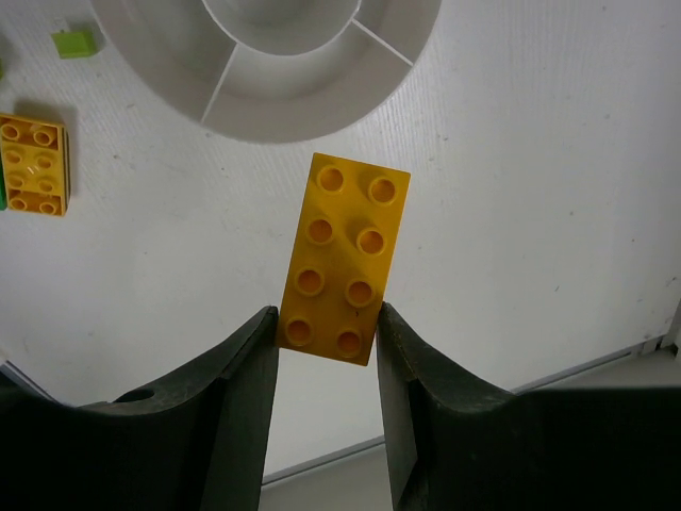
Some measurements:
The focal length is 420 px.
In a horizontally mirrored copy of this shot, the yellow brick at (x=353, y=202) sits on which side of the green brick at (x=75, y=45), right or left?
left
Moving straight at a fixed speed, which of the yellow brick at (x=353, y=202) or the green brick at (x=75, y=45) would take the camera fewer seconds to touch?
the yellow brick
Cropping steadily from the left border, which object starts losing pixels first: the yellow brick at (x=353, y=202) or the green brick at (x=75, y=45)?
the green brick
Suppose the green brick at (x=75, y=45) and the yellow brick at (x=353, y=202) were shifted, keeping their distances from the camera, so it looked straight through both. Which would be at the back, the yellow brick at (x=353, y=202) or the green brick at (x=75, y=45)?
the green brick
